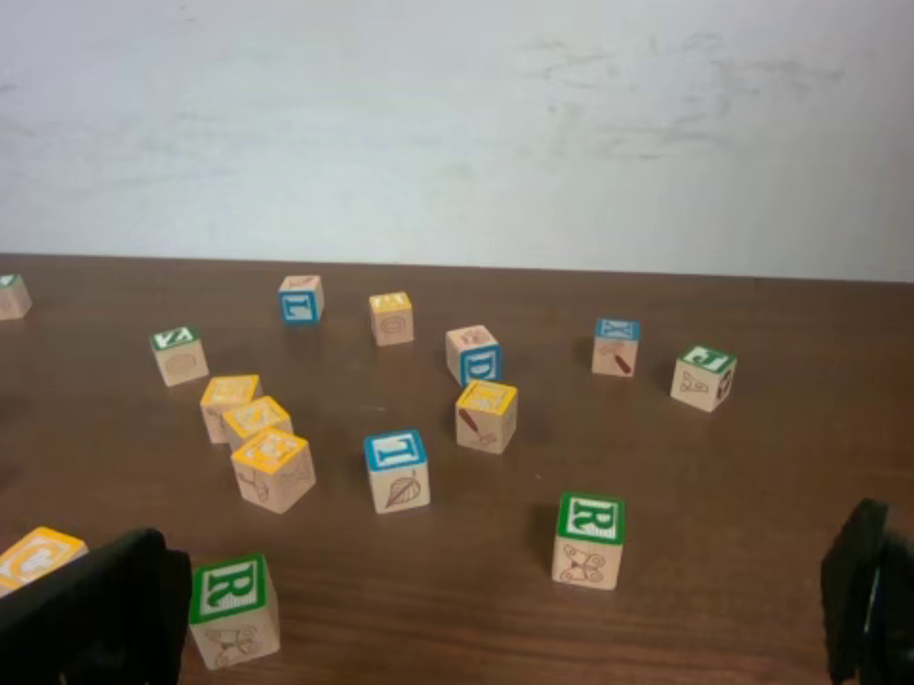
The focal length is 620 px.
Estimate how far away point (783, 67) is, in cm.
51.4
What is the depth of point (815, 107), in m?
0.527
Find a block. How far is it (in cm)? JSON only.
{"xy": [587, 554], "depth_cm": 28.3}
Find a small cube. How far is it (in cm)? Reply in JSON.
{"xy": [701, 383], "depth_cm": 41.3}
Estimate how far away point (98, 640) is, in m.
0.076
